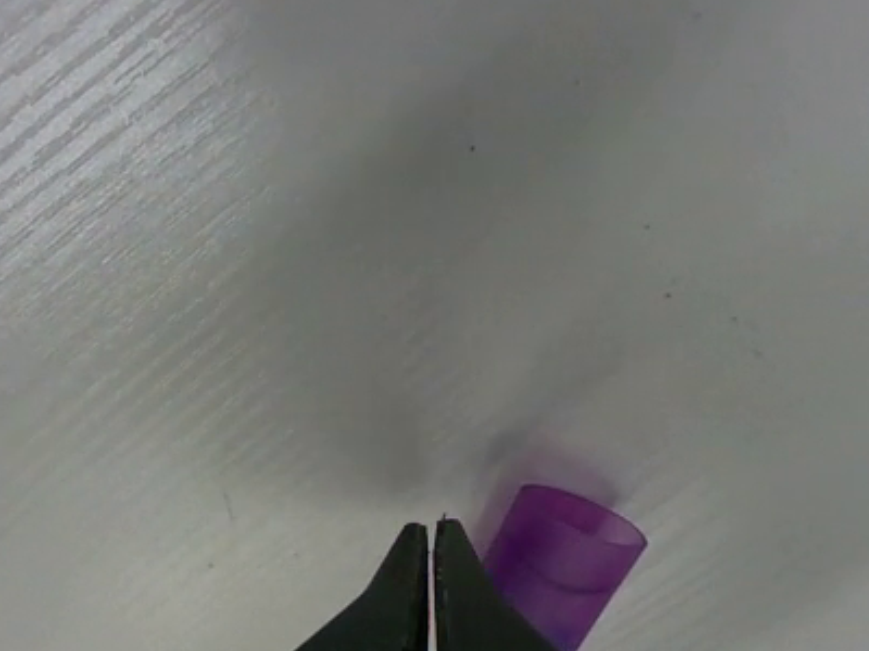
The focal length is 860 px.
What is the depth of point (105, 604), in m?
0.16
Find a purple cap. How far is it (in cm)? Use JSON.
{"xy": [561, 554], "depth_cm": 15.7}
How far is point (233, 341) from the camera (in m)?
0.14
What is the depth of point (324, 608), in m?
0.17
